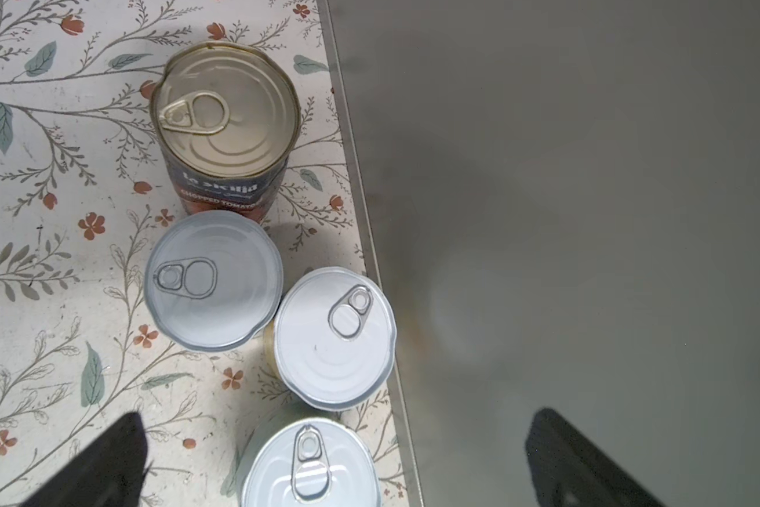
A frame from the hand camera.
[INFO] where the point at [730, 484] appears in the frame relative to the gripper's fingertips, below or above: Below.
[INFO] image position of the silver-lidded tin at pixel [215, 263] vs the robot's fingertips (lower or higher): Higher.
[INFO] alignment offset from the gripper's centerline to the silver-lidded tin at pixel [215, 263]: 6.7 centimetres to the left; 3.7 centimetres down.
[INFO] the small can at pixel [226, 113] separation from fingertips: 15.3 centimetres.
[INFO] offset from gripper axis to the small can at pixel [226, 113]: 5.4 centimetres to the left; 3.9 centimetres up.
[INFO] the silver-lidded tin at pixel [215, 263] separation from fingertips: 14.6 centimetres.
